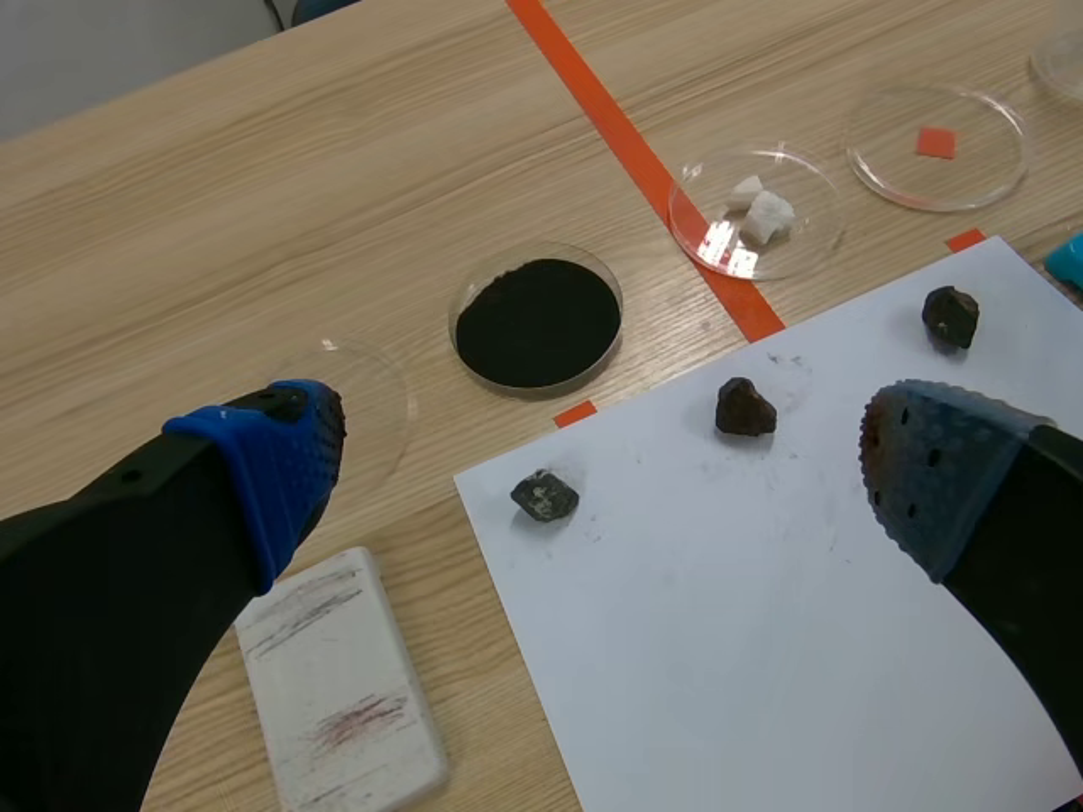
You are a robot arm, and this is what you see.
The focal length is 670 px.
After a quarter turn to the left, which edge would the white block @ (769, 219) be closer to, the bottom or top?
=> top
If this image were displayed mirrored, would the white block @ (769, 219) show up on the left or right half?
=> left
